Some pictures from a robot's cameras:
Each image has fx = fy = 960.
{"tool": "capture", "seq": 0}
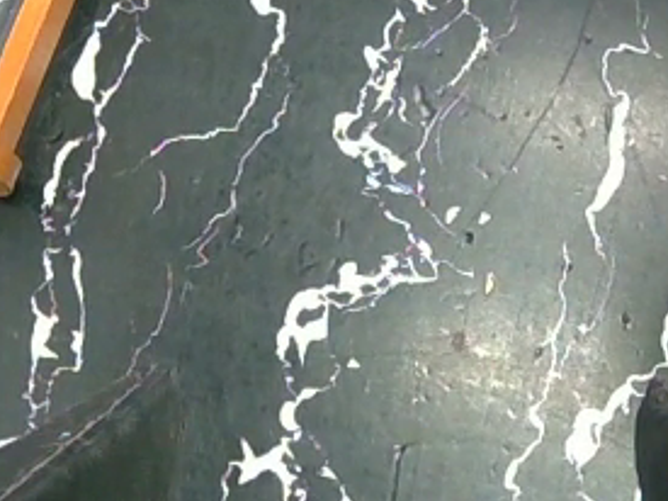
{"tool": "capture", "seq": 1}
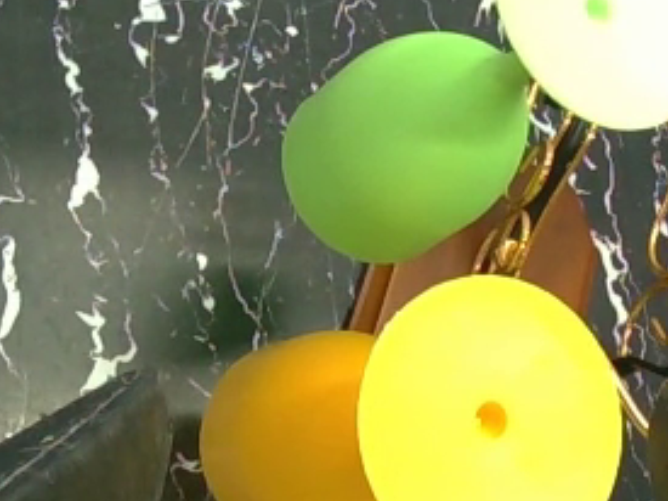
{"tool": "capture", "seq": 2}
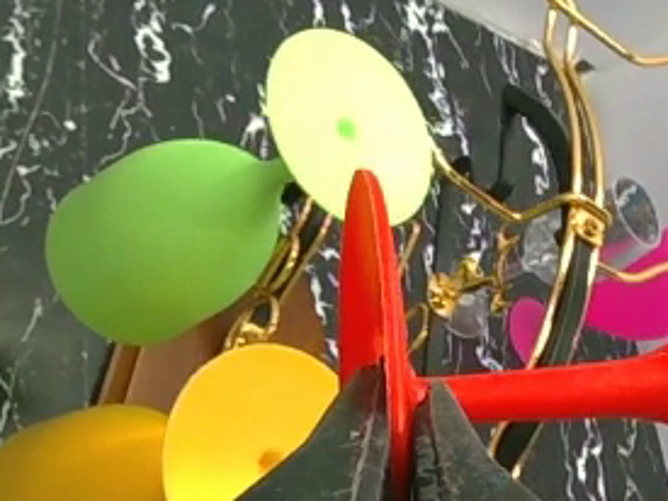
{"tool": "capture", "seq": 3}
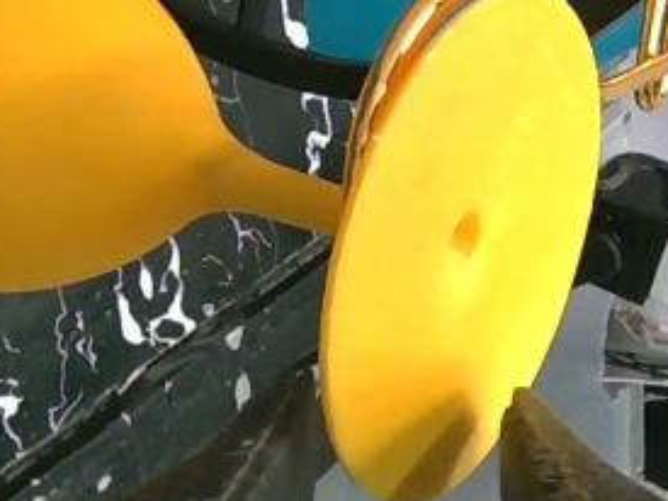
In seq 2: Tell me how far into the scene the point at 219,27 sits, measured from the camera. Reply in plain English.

The distance from the camera to the point at 219,27 is 71.9 centimetres.

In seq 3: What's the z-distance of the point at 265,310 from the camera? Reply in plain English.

The point at 265,310 appears at a camera distance of 49.1 centimetres.

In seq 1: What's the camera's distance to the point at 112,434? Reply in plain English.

Along the camera's viewing axis, the point at 112,434 is 12.5 centimetres out.

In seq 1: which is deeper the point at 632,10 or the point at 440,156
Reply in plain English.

When the point at 632,10 and the point at 440,156 are compared by camera distance, the farther is the point at 440,156.

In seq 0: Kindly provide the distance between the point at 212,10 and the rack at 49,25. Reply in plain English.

Measured point to point, the point at 212,10 and the rack at 49,25 are 6.0 centimetres apart.

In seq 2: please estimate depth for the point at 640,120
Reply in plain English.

From the lens, the point at 640,120 is about 104.8 centimetres away.

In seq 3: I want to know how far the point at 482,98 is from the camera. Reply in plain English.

The point at 482,98 sits 12.3 centimetres from the camera.

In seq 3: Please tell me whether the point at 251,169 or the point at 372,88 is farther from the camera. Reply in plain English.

Between the point at 372,88 and the point at 251,169, the one that lies farther from the camera is the point at 251,169.

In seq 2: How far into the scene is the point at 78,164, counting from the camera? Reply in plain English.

The point at 78,164 has a depth from the camera of 58.9 centimetres.

